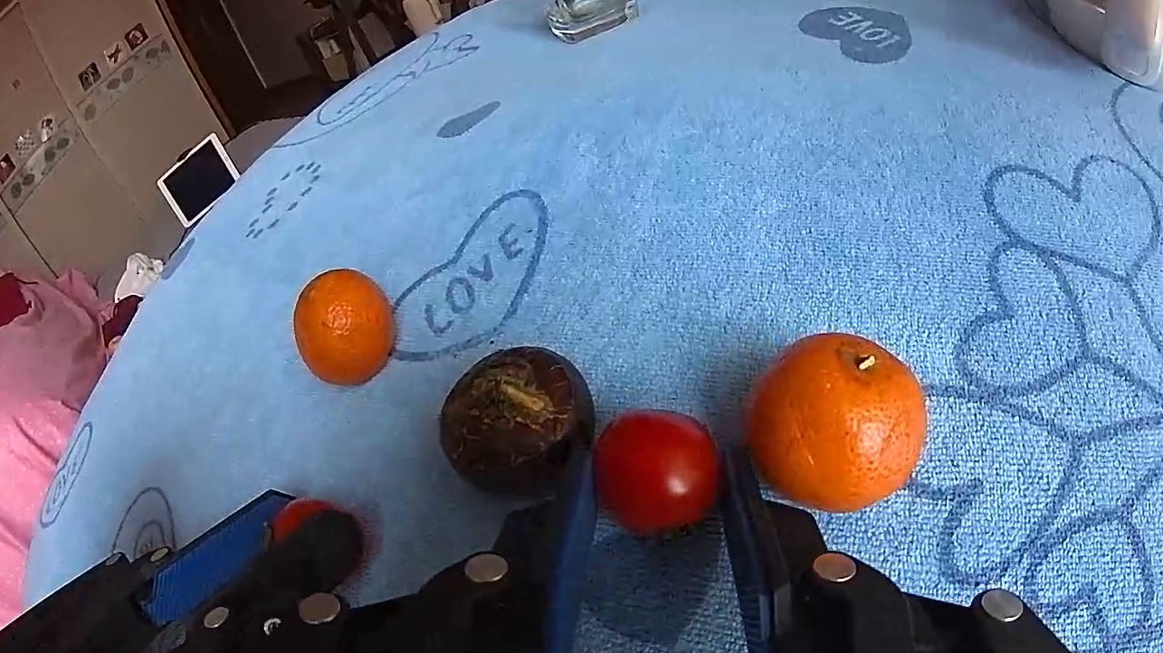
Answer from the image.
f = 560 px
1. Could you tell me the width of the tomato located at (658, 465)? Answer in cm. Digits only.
3
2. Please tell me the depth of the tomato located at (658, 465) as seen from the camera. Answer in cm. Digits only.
11
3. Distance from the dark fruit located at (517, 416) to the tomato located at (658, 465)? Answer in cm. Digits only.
4
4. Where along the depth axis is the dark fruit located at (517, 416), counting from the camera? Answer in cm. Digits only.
13
